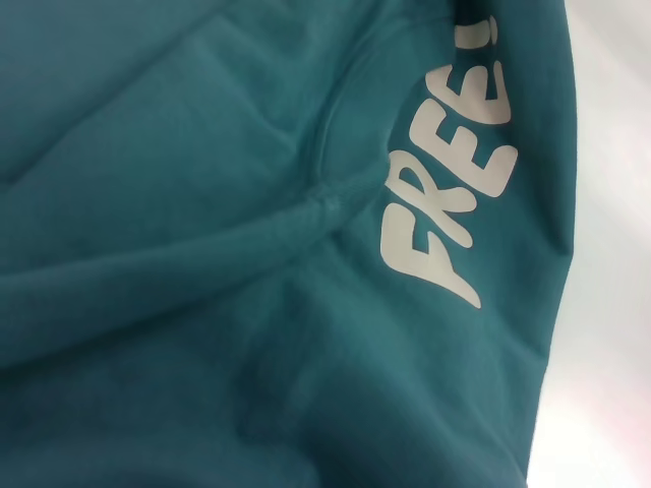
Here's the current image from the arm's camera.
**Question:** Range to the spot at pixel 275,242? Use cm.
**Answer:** 18.3 cm

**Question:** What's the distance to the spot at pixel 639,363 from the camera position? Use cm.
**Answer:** 27.8 cm

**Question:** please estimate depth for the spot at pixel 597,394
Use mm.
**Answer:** 256 mm

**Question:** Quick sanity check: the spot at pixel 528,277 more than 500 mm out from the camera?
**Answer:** no

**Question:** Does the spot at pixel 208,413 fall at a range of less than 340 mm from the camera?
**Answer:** yes

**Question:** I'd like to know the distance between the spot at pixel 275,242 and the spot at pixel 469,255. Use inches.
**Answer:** 3.7 in

